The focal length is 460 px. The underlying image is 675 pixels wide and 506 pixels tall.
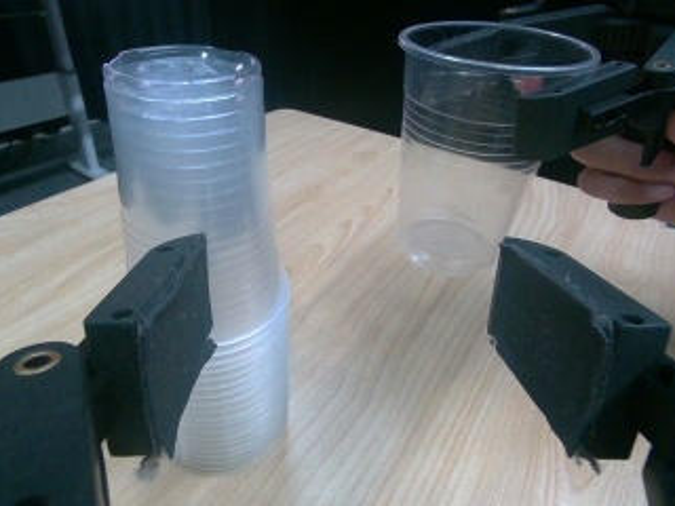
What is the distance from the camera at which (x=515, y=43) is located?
0.200 metres

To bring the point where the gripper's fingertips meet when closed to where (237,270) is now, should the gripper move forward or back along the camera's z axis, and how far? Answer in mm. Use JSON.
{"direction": "forward", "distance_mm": 52}

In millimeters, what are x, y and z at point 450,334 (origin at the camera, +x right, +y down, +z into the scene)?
(76, 55, 315)

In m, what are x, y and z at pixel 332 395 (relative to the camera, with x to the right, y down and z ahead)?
(-0.003, 0.082, 0.266)

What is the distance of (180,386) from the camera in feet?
0.270

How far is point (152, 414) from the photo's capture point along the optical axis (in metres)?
0.071

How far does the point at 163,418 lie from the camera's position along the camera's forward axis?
7.5cm

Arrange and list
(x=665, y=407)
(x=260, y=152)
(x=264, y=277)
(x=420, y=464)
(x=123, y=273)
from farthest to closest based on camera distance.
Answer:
(x=123, y=273) → (x=420, y=464) → (x=264, y=277) → (x=260, y=152) → (x=665, y=407)

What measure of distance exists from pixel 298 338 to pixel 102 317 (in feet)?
0.782

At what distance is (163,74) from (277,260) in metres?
0.086

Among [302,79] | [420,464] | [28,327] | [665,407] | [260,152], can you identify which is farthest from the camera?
[302,79]

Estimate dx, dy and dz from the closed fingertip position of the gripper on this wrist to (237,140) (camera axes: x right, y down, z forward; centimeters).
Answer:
(-3.5, -4.3, 3.0)

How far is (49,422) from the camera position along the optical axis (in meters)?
0.053

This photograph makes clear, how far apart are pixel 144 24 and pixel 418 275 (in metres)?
2.229

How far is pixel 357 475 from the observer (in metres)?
0.227

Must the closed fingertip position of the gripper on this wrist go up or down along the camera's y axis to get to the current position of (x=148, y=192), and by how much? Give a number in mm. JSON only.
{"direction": "up", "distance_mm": 27}

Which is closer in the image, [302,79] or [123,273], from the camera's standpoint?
[123,273]

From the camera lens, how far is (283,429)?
0.790ft

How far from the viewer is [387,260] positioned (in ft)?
1.251

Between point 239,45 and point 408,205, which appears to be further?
point 239,45

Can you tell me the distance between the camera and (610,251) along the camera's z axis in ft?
1.373

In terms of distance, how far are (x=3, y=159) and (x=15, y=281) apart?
1.870m

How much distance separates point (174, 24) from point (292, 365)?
237.2 centimetres

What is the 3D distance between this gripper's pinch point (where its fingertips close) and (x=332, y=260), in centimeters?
26.2

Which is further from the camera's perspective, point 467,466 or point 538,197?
point 538,197

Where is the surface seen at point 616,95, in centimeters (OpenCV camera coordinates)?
(9.1, -5.2, 15.5)

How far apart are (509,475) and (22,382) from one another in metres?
0.236
